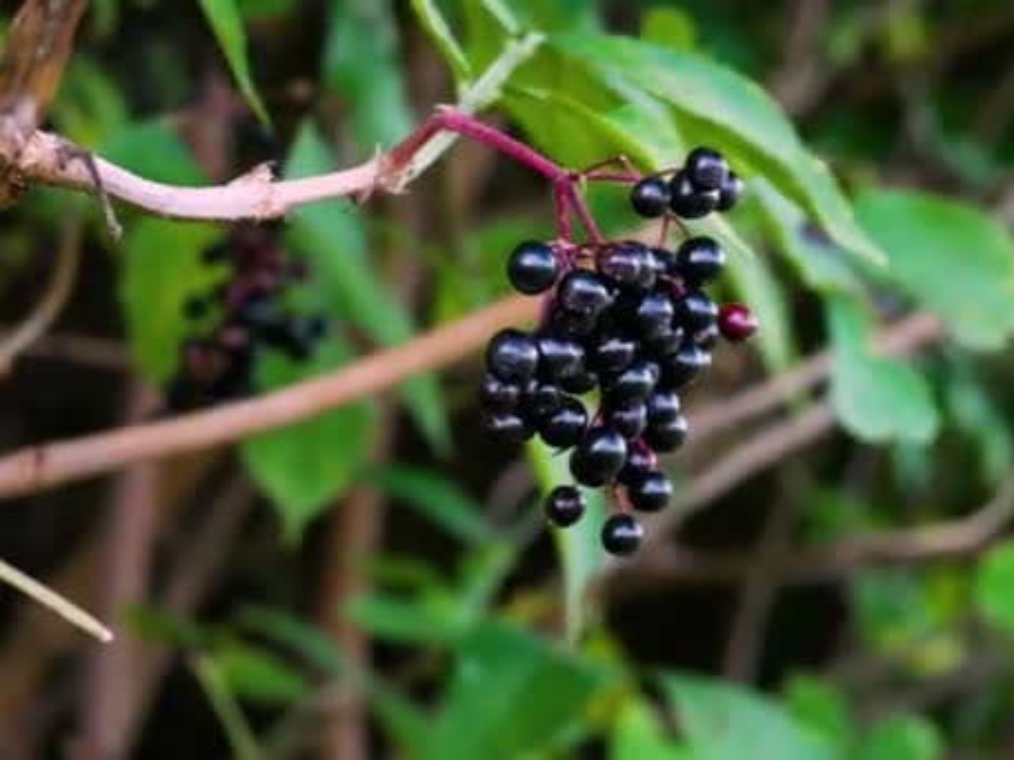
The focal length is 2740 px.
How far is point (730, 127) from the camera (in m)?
0.34
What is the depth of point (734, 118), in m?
0.35
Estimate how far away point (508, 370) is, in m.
0.33
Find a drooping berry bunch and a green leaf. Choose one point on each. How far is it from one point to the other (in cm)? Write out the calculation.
Drooping berry bunch: at (614, 347), depth ≈ 33.3 cm
Green leaf: at (728, 123), depth ≈ 34.4 cm
Gap in the image plane ≈ 3.2 cm
Depth gap = 34.4 − 33.3 = 1.1 cm
Total distance = √(gap in the image plane² + depth gap²) = √(3.2² + 1.1²) = 3.4 cm
